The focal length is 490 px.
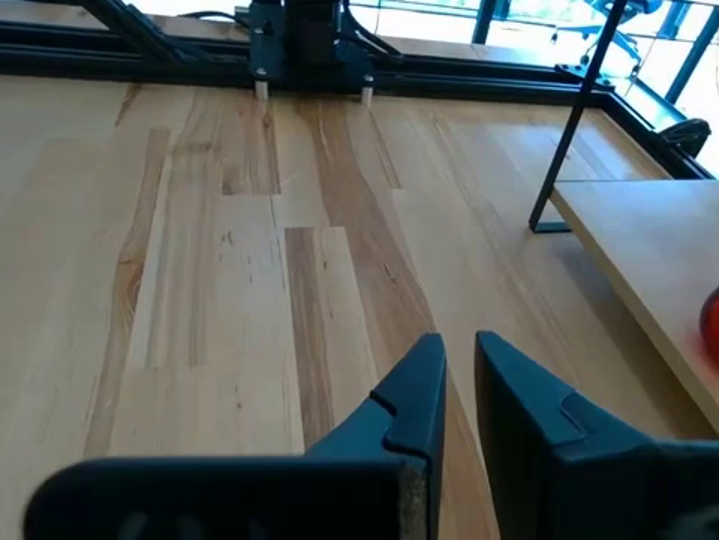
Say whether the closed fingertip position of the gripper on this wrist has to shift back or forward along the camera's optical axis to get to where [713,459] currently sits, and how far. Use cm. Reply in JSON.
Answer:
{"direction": "back", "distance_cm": 7.5}

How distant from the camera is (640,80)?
311.1 cm

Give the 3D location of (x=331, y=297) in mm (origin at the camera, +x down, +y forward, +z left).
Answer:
(18, 318, 17)

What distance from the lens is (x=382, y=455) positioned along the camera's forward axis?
0.06m

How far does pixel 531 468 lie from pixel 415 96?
533 millimetres

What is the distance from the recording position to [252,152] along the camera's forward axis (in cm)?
42.9

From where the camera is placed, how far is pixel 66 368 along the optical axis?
10.48 inches

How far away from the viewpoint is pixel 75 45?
0.50 metres

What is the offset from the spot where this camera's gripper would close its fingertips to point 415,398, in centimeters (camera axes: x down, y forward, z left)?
(0.0, -3.5, 1.4)

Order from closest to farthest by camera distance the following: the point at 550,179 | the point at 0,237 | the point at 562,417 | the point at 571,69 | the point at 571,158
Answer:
the point at 562,417
the point at 0,237
the point at 550,179
the point at 571,158
the point at 571,69

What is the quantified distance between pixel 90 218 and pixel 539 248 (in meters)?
0.33

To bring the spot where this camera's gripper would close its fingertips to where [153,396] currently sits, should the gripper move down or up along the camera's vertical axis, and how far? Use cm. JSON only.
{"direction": "down", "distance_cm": 4.6}

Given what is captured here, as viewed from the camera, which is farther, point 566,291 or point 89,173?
point 89,173

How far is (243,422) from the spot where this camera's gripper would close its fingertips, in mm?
176

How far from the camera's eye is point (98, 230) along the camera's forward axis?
34.1 cm

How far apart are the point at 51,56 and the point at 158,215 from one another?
24.0cm

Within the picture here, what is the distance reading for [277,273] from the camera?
0.33 metres

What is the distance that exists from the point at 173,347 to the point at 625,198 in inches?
13.11

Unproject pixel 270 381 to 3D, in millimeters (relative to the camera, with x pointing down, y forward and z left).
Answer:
(60, 270, 47)

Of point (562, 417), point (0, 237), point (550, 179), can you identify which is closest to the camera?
point (562, 417)

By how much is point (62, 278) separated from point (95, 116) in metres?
0.20

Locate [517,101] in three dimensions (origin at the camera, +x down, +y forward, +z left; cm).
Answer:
(-20.4, 57.0, -19.1)

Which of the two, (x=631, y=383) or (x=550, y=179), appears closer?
(x=631, y=383)

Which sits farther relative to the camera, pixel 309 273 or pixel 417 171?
pixel 417 171

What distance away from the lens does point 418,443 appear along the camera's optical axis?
0.06 meters

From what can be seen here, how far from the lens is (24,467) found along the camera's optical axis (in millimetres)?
230

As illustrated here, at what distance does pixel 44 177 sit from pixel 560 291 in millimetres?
383
